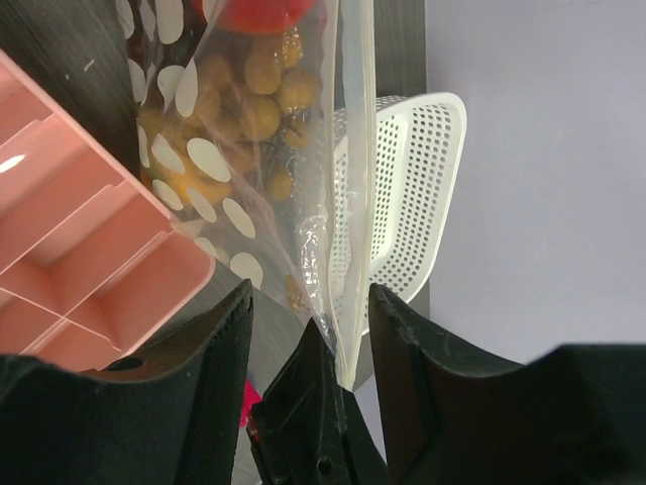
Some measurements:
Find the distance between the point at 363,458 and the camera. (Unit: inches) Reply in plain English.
The point at 363,458 appears at a camera distance of 8.9 inches.
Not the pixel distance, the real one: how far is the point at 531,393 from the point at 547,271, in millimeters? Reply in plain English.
The distance separating the point at 531,393 and the point at 547,271 is roughly 622 millimeters.
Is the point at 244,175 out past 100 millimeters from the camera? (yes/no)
yes
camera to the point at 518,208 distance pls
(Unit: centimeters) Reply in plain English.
The z-distance from the camera to the point at 518,208 is 55.4 centimeters.
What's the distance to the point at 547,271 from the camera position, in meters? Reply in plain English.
The distance from the camera to the point at 547,271 is 0.582 meters.
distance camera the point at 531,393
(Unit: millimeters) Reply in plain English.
The depth of the point at 531,393 is 43 millimeters.
